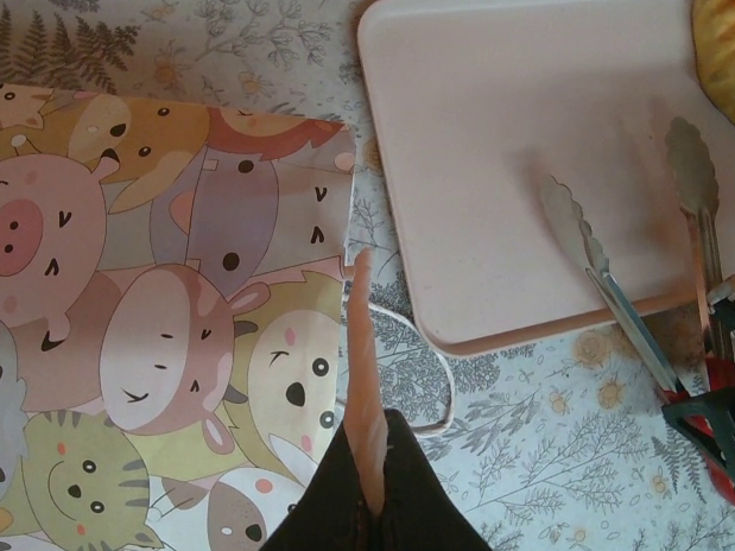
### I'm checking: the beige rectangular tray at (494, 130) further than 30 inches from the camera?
No.

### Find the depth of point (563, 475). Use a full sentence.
Seen from the camera, point (563, 475) lies at a depth of 13.7 inches.

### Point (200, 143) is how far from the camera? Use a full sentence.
The distance from the camera to point (200, 143) is 6.7 inches.

